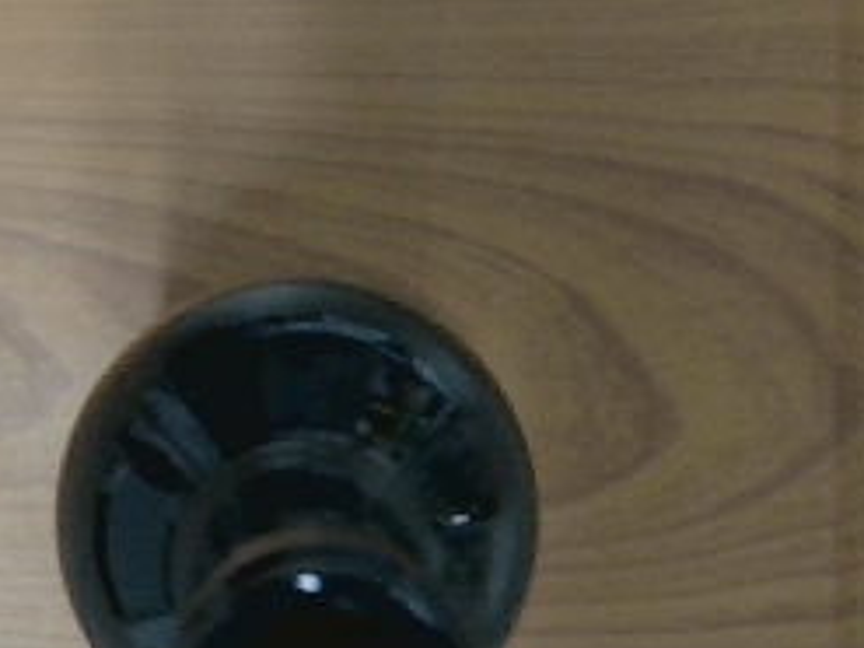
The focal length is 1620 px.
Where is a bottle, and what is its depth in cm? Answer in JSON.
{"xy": [341, 646], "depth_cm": 17.7}
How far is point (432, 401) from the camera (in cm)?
26.0
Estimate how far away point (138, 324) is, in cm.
39.2
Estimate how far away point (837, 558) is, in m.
0.393
